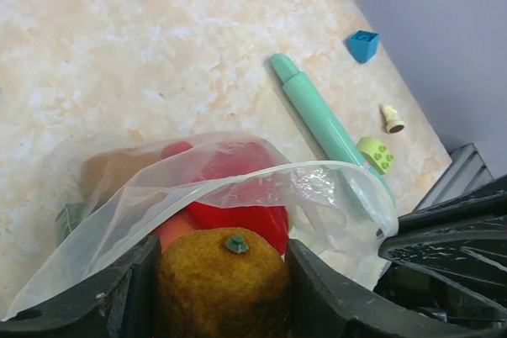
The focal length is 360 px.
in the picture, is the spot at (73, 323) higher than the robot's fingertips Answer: No
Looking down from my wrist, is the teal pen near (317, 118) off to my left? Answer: No
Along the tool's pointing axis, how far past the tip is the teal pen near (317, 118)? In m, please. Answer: ~0.274 m
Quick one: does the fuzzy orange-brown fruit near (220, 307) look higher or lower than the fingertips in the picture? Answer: Lower
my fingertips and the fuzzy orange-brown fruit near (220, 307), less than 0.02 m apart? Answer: No
